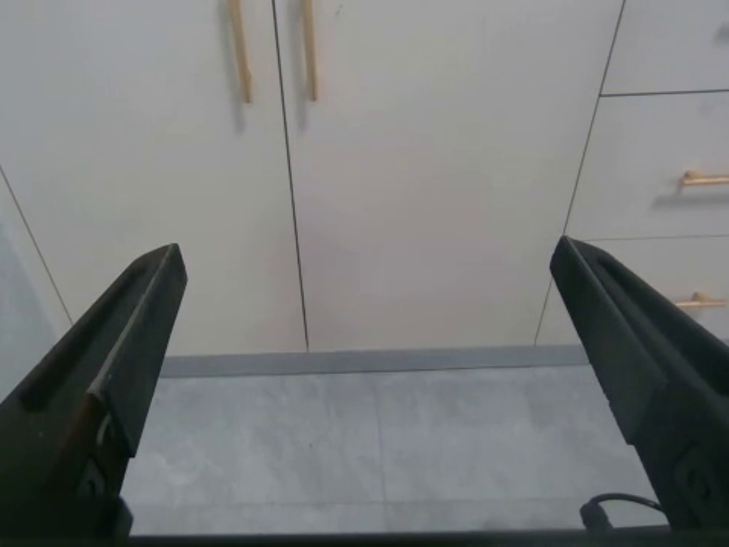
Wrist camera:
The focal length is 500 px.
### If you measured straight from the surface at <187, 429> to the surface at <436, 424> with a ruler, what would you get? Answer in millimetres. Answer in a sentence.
The 3D distance between the surface at <187, 429> and the surface at <436, 424> comes to 457 mm.

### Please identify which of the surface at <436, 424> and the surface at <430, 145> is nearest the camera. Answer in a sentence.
Of the surface at <436, 424> and the surface at <430, 145>, the camera is closer to the surface at <430, 145>.

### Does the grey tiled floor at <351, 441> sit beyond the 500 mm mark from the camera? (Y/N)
Y.

